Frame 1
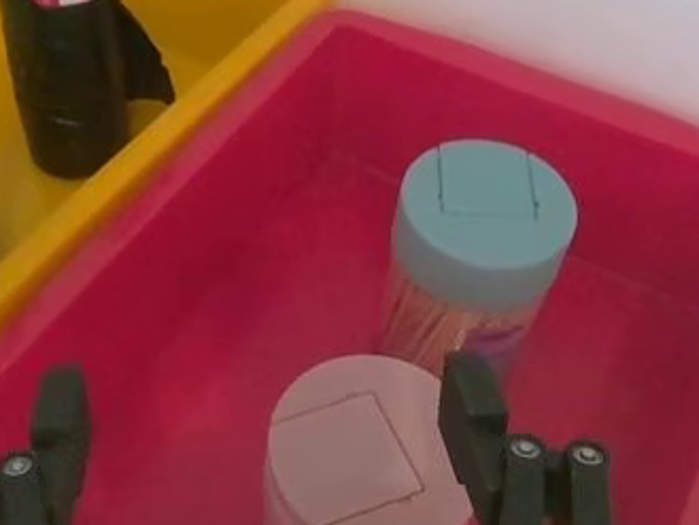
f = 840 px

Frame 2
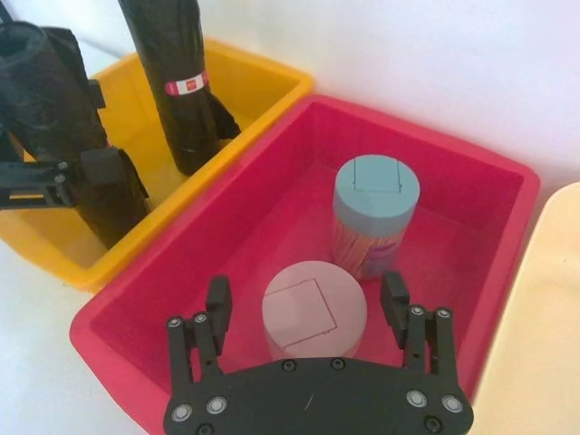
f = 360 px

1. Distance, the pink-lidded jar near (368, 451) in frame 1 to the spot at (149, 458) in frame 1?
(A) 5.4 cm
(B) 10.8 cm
B
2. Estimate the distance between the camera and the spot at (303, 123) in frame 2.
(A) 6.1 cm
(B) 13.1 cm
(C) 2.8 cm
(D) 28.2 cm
D
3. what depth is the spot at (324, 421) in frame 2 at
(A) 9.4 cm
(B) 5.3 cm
A
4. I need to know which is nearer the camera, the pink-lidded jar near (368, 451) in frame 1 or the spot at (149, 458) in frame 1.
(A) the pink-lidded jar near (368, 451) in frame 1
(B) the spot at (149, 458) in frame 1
A
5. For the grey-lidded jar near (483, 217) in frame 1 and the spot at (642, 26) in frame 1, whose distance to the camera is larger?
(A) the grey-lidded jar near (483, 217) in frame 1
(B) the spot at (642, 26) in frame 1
B
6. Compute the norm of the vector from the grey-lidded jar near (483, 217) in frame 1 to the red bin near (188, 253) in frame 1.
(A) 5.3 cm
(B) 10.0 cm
B
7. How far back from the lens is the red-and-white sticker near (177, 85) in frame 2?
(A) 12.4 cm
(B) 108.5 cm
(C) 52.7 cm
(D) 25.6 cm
D
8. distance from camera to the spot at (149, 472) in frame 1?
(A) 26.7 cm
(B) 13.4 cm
A
